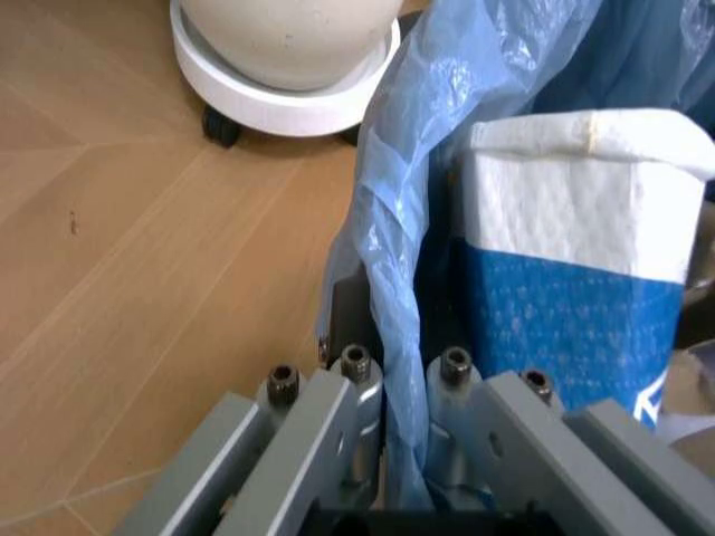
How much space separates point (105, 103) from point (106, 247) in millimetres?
247

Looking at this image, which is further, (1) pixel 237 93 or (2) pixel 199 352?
(1) pixel 237 93

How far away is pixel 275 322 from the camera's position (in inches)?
20.03

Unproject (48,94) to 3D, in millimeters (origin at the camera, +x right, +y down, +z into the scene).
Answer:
(-532, -227, 627)

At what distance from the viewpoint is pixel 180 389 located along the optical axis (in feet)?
1.47

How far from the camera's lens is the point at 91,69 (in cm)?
66.9

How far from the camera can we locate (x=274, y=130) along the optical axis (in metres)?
0.57

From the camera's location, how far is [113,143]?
60.1 cm

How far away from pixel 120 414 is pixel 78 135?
0.39 meters

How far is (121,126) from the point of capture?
62.0 centimetres

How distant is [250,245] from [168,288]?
0.404ft

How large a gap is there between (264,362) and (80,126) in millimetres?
454

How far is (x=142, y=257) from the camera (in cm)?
51.9

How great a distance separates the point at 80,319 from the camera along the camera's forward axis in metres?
0.47

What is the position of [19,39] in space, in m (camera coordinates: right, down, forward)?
(-0.622, -0.318, 0.672)

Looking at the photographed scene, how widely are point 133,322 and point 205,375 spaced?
11.3 centimetres

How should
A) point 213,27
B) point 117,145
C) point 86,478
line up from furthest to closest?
point 117,145 > point 213,27 > point 86,478

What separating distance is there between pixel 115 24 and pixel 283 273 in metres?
0.57

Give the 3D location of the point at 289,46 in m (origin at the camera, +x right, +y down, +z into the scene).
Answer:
(-0.089, -0.227, 0.494)

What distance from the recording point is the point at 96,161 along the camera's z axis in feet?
1.91

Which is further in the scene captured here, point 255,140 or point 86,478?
point 255,140

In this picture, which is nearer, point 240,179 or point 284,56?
point 284,56

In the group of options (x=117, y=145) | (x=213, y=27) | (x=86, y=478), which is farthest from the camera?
(x=117, y=145)
